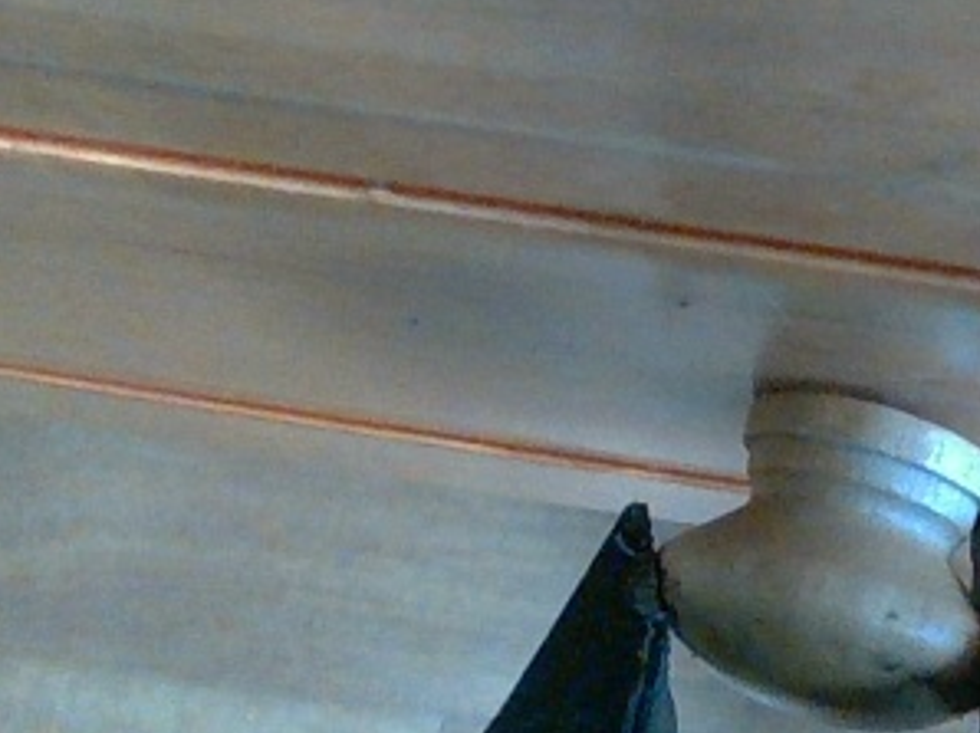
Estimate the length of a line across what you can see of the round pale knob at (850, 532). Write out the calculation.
Real span ~ 2.0 cm
Opposite edges: (793, 704), (892, 408)
Span in pixels = sqrt((892 - 793)**2 + (704 - 408)**2) = 312 px
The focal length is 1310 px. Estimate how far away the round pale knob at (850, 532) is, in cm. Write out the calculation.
Distance = focal length * real span / span in pixels = 1310 * 2.0 / 312 = 8.4 cm
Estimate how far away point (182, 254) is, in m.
0.08
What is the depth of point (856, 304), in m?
0.07
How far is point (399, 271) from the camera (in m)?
0.08
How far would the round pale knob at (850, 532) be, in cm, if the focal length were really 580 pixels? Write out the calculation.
Distance = focal length * real span / span in pixels = 580 * 2.0 / 312 = 3.7 cm
